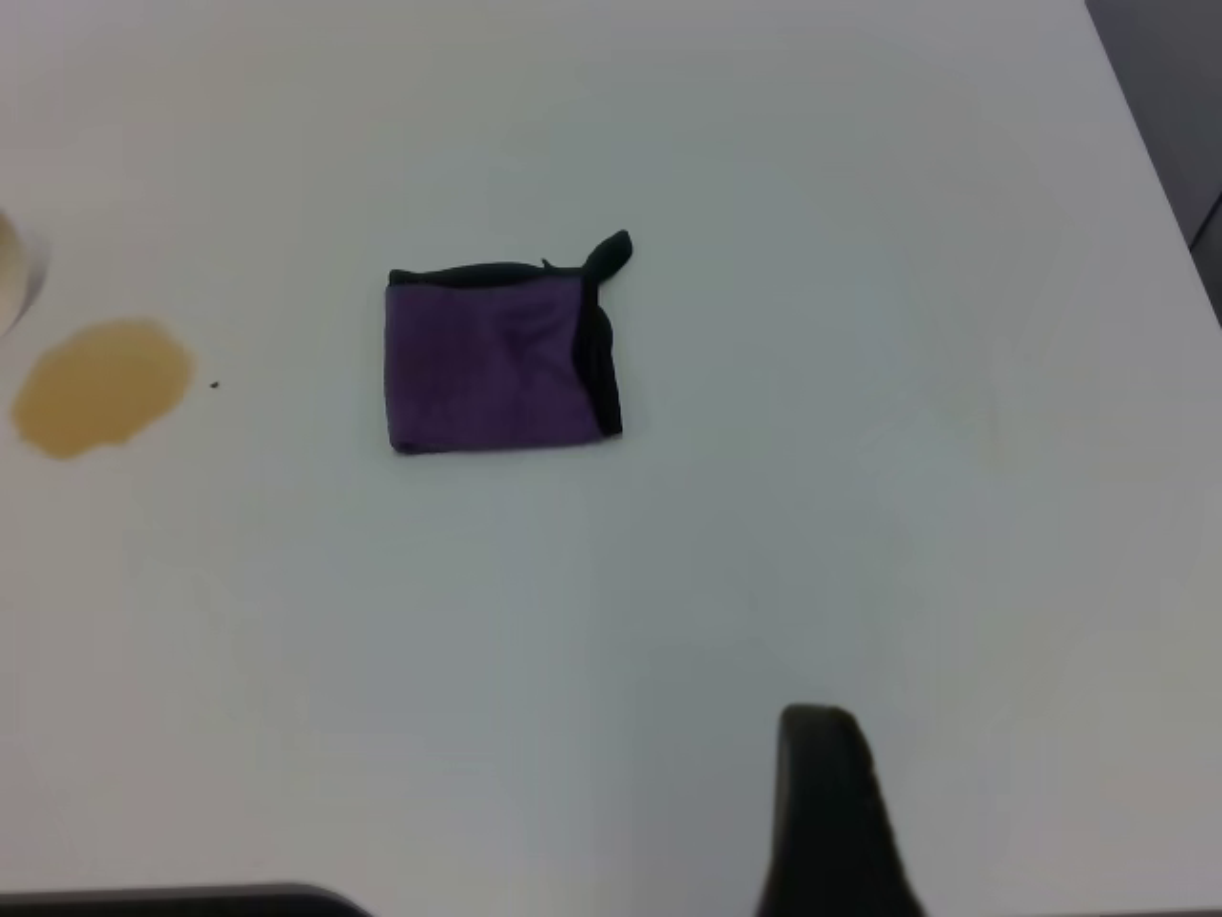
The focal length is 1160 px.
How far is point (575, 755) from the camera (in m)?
0.474
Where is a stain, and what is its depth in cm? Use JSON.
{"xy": [100, 388], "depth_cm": 58.2}
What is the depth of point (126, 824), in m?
0.465
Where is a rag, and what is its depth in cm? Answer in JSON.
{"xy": [503, 360], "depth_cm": 57.5}
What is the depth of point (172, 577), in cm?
52.4
